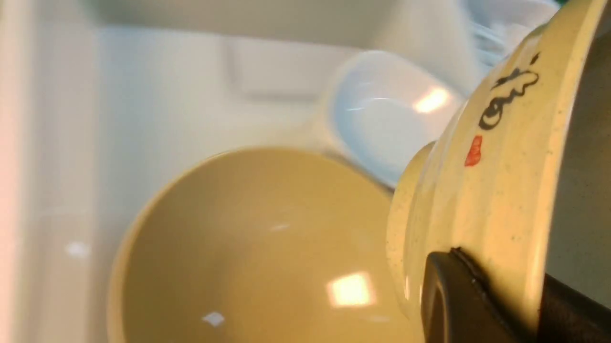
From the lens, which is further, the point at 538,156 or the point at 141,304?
the point at 141,304

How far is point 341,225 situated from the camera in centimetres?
34.4

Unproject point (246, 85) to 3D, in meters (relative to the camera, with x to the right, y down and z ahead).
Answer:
(-0.074, -0.111, 0.522)

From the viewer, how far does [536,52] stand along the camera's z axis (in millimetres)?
103

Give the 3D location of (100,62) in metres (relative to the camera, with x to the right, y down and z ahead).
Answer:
(-0.232, -0.128, 0.485)

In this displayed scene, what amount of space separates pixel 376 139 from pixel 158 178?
0.231 m

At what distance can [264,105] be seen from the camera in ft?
1.698

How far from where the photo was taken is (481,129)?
0.368 ft

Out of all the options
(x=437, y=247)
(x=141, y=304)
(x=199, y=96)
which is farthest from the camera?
(x=199, y=96)

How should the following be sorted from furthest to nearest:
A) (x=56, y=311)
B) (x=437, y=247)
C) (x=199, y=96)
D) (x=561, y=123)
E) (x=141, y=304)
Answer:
(x=199, y=96) > (x=56, y=311) > (x=141, y=304) > (x=437, y=247) > (x=561, y=123)

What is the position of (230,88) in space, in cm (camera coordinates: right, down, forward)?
(-9.1, -10.5, 51.4)

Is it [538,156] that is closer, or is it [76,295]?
[538,156]

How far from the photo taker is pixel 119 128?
1.526 ft

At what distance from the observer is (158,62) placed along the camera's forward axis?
504 mm

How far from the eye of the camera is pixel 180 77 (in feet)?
1.653

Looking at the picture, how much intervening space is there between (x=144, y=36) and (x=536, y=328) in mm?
524

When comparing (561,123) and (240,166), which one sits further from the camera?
(240,166)

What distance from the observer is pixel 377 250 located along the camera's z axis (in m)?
0.333

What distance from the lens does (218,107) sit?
1.648 feet

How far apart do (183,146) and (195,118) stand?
0.125ft

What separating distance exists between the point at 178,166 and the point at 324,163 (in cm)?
20.8

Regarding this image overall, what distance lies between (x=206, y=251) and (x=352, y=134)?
0.533 feet

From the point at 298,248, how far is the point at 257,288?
0.046m
